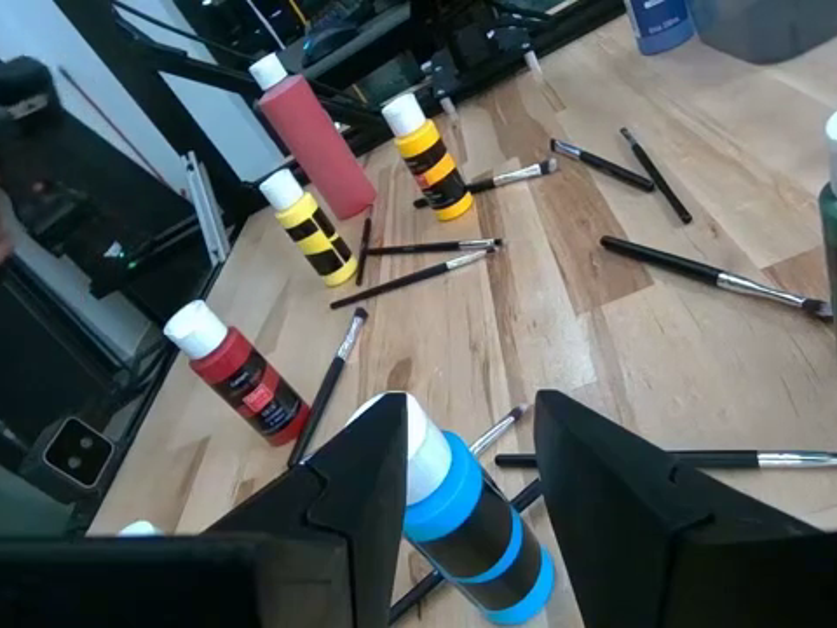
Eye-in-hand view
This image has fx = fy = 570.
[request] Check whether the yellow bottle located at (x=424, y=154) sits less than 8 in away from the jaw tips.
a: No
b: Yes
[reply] a: No
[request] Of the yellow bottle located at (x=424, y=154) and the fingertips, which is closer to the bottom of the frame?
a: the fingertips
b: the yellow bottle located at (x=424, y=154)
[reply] a: the fingertips
